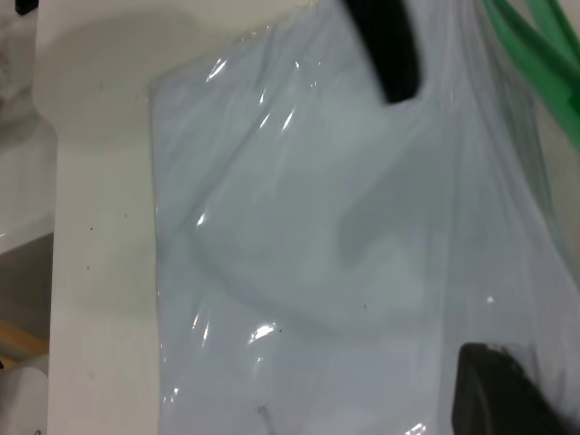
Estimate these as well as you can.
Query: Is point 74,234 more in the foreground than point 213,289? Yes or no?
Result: no
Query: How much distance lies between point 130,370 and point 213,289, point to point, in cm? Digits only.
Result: 5.6
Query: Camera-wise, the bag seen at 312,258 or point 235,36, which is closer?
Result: bag seen at 312,258
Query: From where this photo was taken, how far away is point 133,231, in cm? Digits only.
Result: 33.2
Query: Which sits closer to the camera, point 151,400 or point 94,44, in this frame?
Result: point 151,400
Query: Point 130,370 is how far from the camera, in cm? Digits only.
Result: 28.5
